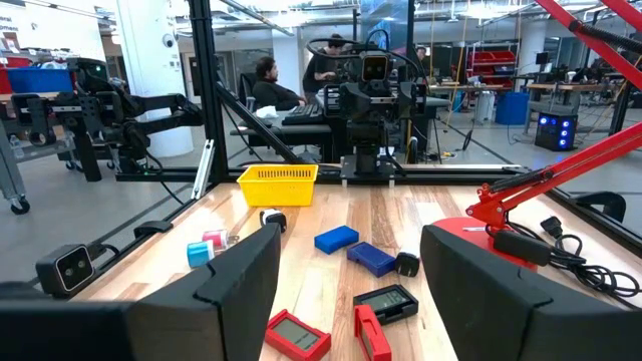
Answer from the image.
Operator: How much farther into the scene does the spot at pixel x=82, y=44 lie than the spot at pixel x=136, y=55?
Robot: Approx. 68.7 centimeters.
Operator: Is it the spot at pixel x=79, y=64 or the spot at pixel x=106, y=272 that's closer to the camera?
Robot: The spot at pixel x=106, y=272.
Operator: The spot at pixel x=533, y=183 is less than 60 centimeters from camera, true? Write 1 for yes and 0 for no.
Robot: 1
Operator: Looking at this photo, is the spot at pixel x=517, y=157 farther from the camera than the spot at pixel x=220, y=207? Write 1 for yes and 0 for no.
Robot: 1
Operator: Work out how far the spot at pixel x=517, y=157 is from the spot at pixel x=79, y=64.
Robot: Approx. 380.7 centimeters.
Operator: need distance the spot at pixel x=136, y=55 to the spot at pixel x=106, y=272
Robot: Approx. 342.1 centimeters.
